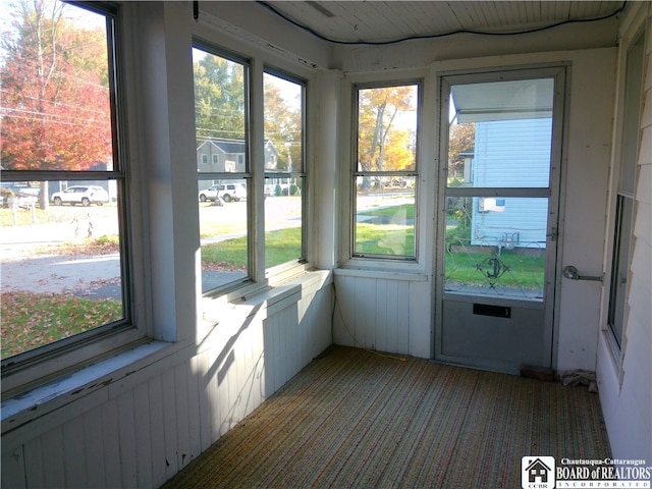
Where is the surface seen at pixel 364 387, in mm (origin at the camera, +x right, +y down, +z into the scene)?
(274, 1025, 3426)

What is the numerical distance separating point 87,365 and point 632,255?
100.0 inches

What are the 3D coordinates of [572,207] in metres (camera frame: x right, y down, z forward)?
(1.75, -0.26, 3.40)

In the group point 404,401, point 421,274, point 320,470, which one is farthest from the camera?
point 421,274

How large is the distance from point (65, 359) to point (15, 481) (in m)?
0.47

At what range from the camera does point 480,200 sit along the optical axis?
12.0 feet

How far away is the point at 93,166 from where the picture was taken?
2072 mm

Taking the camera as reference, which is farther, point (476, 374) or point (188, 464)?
point (476, 374)

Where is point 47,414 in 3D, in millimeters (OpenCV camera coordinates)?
(-999, 608, 1715)

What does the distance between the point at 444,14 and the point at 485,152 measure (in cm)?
101

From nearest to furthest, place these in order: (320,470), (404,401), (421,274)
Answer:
(320,470)
(404,401)
(421,274)

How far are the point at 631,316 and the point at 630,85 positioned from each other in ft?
5.06

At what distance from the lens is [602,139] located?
10.8ft

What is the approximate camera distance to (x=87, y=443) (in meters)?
1.90

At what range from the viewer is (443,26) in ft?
11.4

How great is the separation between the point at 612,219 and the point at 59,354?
326 centimetres

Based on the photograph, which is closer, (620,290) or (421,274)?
(620,290)

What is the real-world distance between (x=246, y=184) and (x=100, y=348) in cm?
144

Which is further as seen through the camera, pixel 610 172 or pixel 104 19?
pixel 610 172

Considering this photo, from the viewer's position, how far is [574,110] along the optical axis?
10.9 ft

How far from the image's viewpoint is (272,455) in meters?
2.58

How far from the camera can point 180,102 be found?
2.29m

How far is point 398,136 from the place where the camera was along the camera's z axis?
13.0 feet
